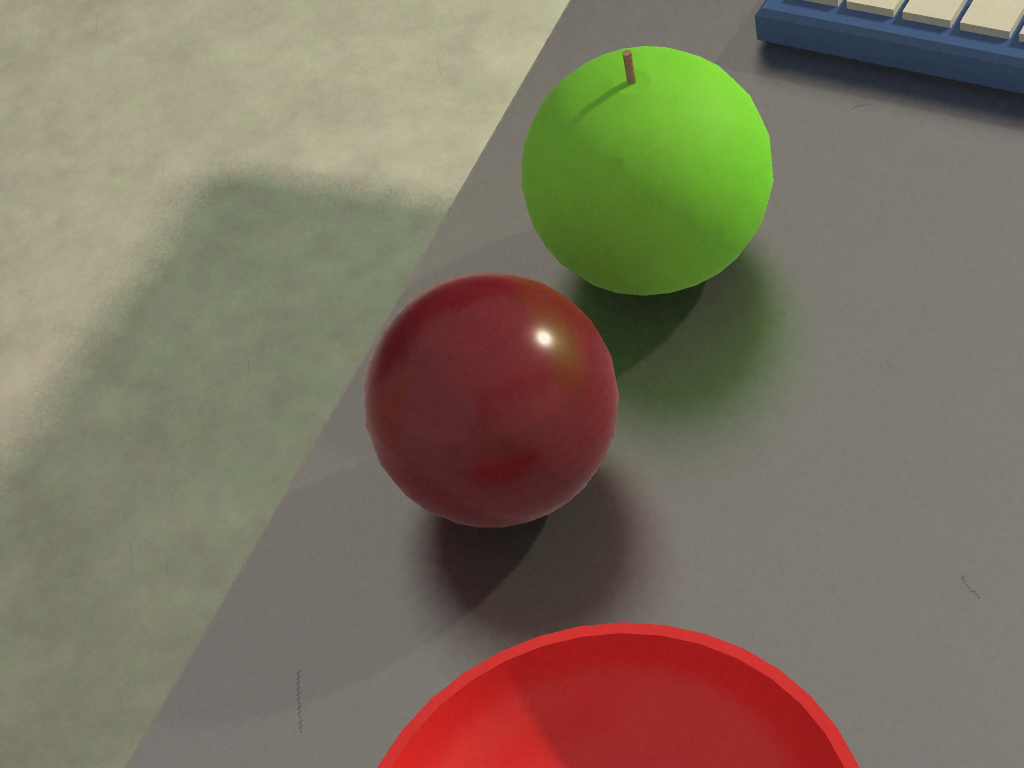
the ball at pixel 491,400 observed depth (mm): 442
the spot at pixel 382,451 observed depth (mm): 463
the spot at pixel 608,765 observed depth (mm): 430
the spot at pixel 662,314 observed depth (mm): 531
